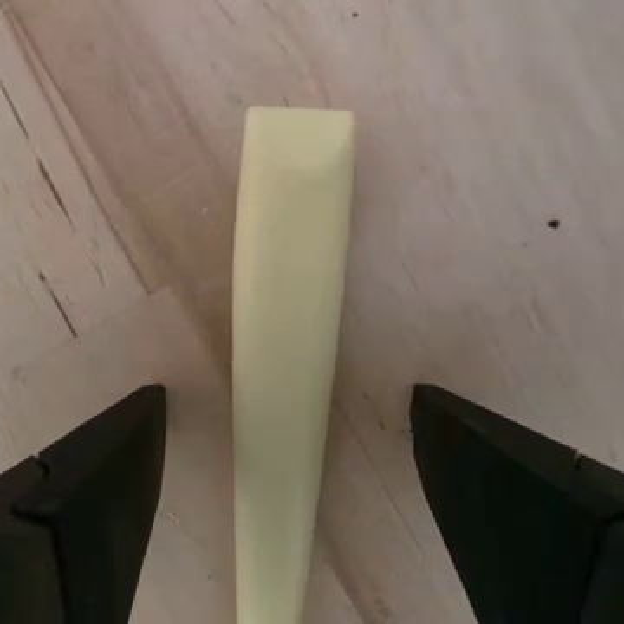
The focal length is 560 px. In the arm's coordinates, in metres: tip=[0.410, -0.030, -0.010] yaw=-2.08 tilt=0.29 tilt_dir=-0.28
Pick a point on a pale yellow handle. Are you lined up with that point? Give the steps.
Pale yellow handle: at (286, 347)
Where the gripper would land: (292, 415)
Gap right in the picture ≈ -0.002 m
Gap up in the picture ≈ 0.015 m
Picture right, in the arm's axes = (cos(yaw), sin(yaw)) = (cos(-2.08), sin(-2.08)) = (-0.487, -0.873)
Picture up, in the arm's axes = (-sin(yaw), cos(yaw)) = (0.873, -0.487)
Move = gap right * picture right + gap up * picture up = -0.002 * (-0.487, -0.873) + 0.015 * (0.873, -0.487) = (0.014, -0.006) m
New position = tip + move = (0.410, -0.030) + (0.014, -0.006) = (0.424, -0.036) m
Distance to move = sqrt(0.014^2 + (-0.006)^2) = 0.015 m
Lined up (within 0.02 m)? 0.015 < 0.02, so yes
